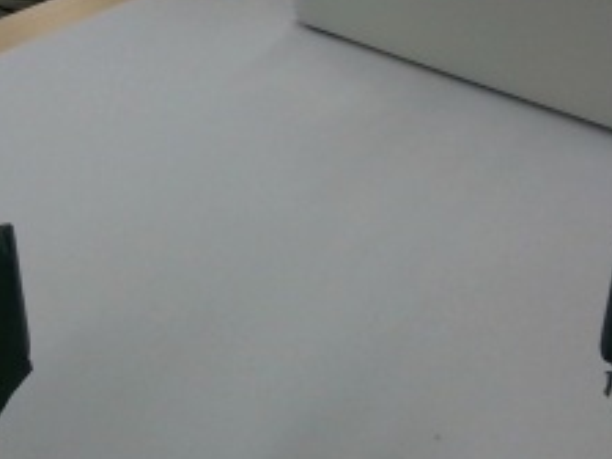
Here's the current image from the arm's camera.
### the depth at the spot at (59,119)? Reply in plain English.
That's 330 mm.

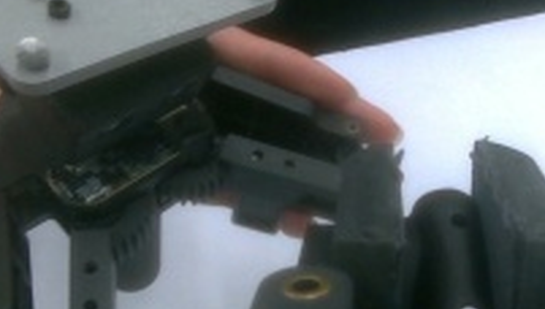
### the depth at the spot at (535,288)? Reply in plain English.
That's 72 mm.

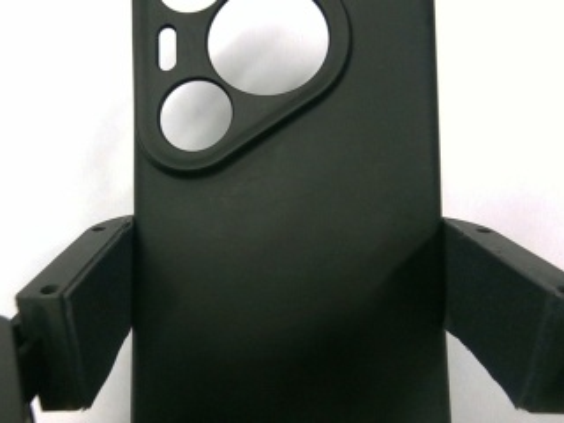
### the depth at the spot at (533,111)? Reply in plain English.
That's 148 mm.

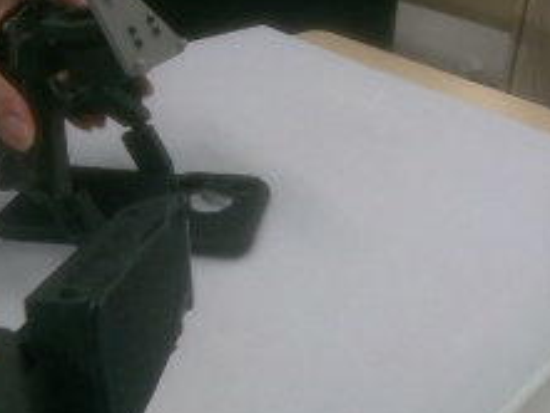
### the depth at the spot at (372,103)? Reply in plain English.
That's 500 mm.

